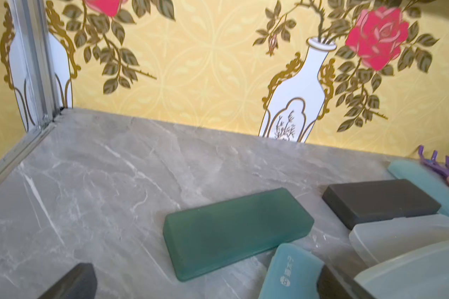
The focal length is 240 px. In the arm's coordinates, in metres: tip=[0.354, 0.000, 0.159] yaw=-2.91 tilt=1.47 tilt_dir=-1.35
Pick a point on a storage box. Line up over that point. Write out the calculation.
Storage box: pixel (448, 279)
Where the gripper would land: below the picture
Gap right in the picture ≈ 0.339 m
Gap up in the picture ≈ 0.113 m
Picture right, in the arm's axes = (cos(yaw), sin(yaw)) = (cos(-2.91), sin(-2.91)) = (-0.973, -0.230)
Picture up, in the arm's axes = (-sin(yaw), cos(yaw)) = (0.230, -0.973)
Move = gap right × picture right + gap up × picture up = 0.339 × (-0.973, -0.230) + 0.113 × (0.230, -0.973) = (-0.304, -0.188) m
New position = tip + move = (0.354, 0.000) + (-0.304, -0.188) = (0.050, -0.188) m
Length of the move = √((-0.304)² + (-0.188)²) = 0.357 m
Lined up before the move (within 0.02 m)? 0.357 ≥ 0.02, so no
